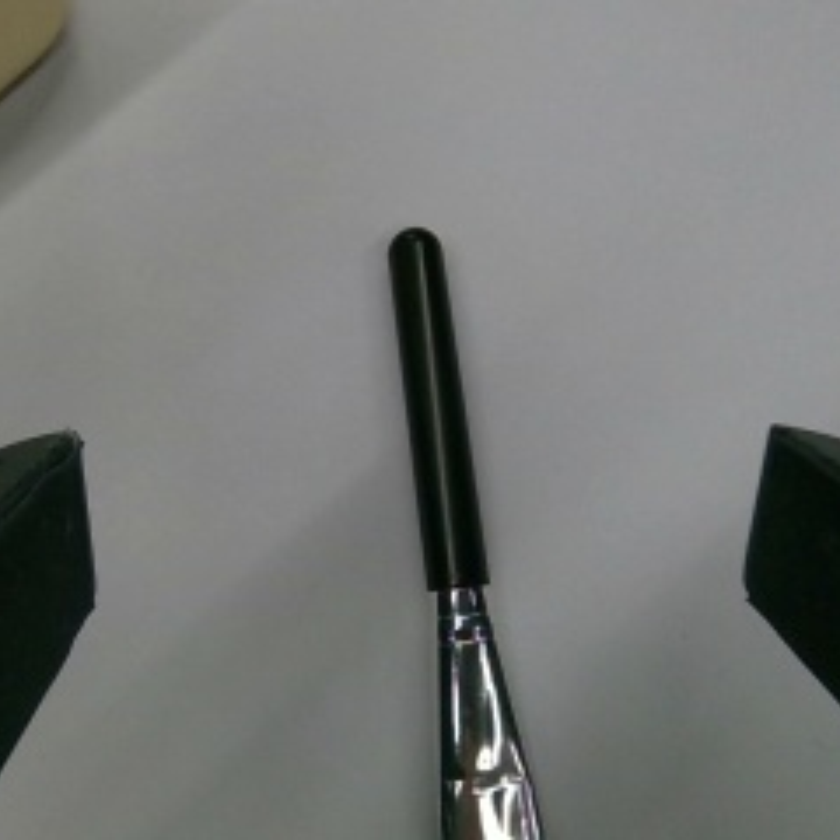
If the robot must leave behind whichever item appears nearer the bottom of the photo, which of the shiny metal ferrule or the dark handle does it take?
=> the dark handle
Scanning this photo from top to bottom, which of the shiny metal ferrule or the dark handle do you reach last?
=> the shiny metal ferrule
